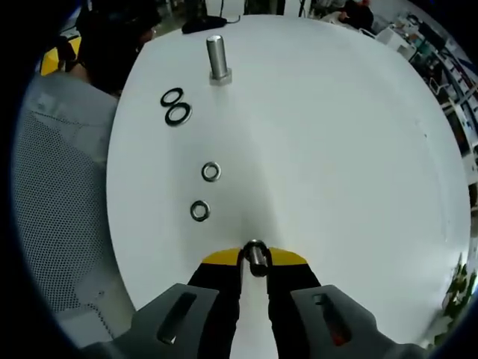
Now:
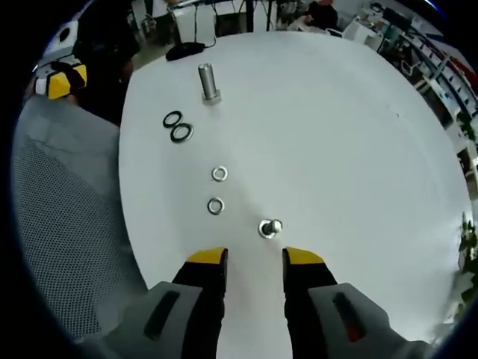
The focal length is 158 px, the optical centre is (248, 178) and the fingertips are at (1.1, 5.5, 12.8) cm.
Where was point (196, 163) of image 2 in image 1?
[187, 154]
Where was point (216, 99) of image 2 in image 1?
[225, 80]
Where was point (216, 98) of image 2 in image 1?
[225, 78]
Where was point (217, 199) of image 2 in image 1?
[203, 203]
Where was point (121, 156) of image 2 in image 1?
[113, 134]
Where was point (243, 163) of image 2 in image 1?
[241, 162]
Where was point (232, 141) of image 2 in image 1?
[234, 133]
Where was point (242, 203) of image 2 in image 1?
[231, 213]
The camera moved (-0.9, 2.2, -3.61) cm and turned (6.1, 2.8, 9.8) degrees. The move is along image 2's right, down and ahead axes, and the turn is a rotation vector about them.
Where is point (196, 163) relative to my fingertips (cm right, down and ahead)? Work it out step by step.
In image 1: (187, 154)
Lens distortion: too large to triangulate
Depth ≈ 19.2 cm
Right of the camera ≈ -6.5 cm
Down from the camera ≈ -2.0 cm
Offset = (right, down, depth) − fingertips = (-6.5, -2.0, 19.2) − (1.1, 5.5, 12.8) = (-7.6, -7.5, 6.4) cm
Would closing now pinch that exact spot? no
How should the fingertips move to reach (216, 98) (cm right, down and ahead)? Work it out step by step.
In image 1: (225, 78)
Lens distortion: too large to triangulate
Depth ≈ 22.0 cm
Right of the camera ≈ -5.0 cm
Down from the camera ≈ -12.6 cm
Offset = (right, down, depth) − fingertips = (-5.0, -12.6, 22.0) − (1.1, 5.5, 12.8) = (-6.1, -18.1, 9.2) cm
Would closing now pinch that exact spot? no
